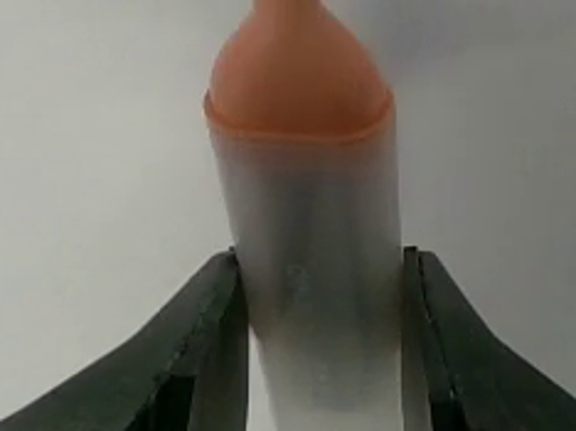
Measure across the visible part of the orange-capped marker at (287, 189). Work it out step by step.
Physical size ≈ 2.2 cm
Opposite edges: (224, 193), (394, 184)
Size in pixels = √((394 - 224)² + (193 - 184)²) = 170 px
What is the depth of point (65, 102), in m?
0.21
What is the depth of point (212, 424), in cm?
10.1
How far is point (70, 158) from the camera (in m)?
0.21
